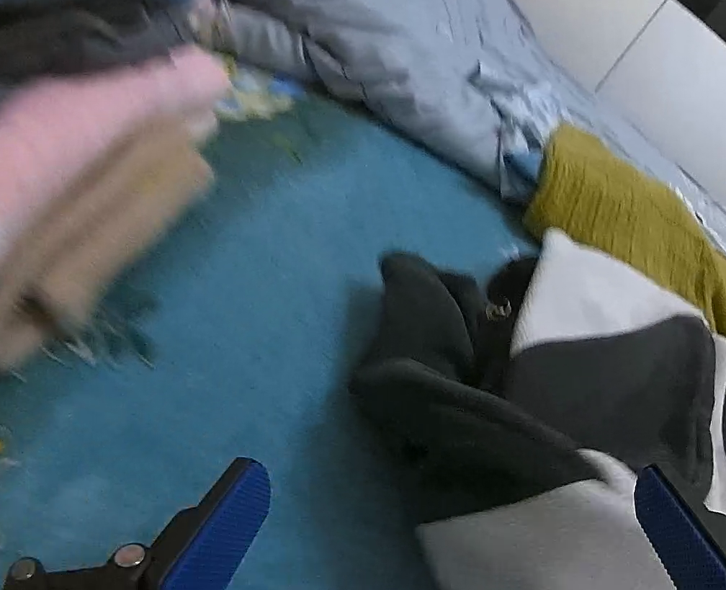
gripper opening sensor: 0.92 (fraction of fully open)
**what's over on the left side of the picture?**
it's a stack of folded fabric items, including pink and tan ones.

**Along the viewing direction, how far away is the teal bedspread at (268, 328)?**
about 24.8 cm

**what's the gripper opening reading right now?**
the gripper opening sensor reads 0.92 of fully open.

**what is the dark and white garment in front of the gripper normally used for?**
wearing as clothing

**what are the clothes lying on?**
they're lying on a teal fabric surface with some floral patterning, which looks like a bedspread.

